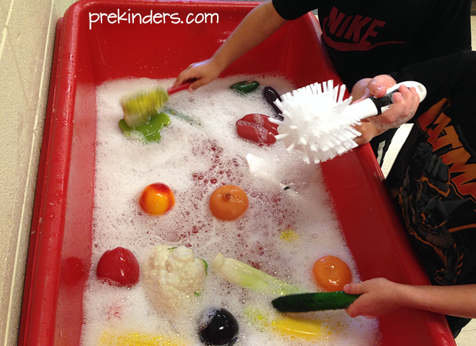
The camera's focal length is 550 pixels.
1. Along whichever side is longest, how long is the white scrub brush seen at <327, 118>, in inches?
9.6 inches
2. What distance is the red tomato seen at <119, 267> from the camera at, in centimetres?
102.7 centimetres
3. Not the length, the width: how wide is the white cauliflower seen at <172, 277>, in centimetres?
11.3 centimetres
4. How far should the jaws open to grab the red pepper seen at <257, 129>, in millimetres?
67 millimetres
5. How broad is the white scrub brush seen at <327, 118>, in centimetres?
11.5 centimetres
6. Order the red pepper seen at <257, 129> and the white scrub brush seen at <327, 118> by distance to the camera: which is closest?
The white scrub brush
